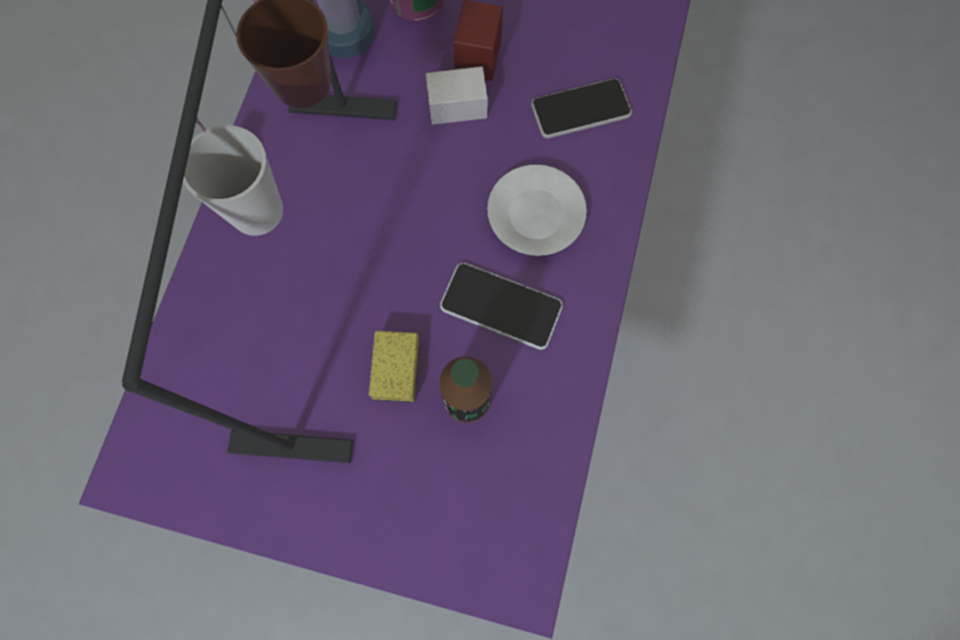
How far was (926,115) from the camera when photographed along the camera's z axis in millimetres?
1957

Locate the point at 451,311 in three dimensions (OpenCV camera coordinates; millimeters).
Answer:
(-39, -12, 966)

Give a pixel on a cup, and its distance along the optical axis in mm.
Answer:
(288, 45), 694 mm

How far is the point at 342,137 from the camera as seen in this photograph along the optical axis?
104.9cm

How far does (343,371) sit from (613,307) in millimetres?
382

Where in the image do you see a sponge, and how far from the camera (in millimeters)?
(394,366), 916 millimeters

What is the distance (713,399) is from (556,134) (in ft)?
3.144

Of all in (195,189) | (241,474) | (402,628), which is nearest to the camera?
(195,189)

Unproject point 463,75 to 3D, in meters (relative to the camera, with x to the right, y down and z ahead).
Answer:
(-0.024, -0.355, 1.017)

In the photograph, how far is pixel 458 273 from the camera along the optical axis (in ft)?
3.219

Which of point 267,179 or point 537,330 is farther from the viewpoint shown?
point 537,330

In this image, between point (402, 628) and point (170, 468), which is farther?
point (402, 628)

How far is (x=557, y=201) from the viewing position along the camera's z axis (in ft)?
3.335

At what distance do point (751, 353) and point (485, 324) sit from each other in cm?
105.7

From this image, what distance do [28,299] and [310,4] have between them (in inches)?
61.15

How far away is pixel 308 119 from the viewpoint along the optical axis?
41.62 inches

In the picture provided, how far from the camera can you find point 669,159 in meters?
1.918

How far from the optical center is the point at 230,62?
199.9cm

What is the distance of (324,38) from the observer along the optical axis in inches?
24.89
